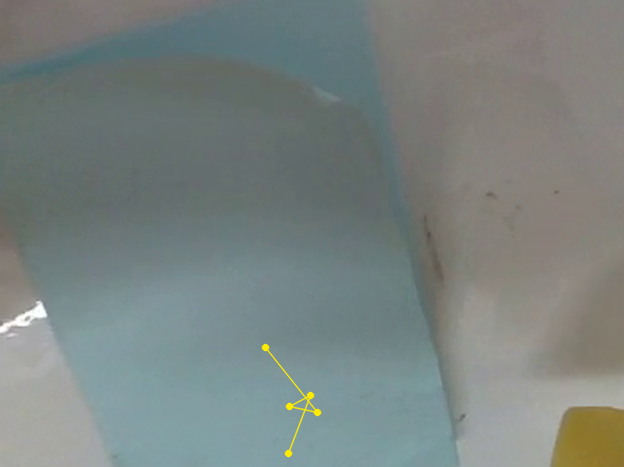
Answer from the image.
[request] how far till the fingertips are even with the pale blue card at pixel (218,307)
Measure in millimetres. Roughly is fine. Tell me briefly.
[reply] 13 millimeters.
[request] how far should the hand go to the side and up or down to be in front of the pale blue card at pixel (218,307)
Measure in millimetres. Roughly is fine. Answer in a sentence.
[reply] Move the gripper 0 millimeters to the left and 12 millimeters up.
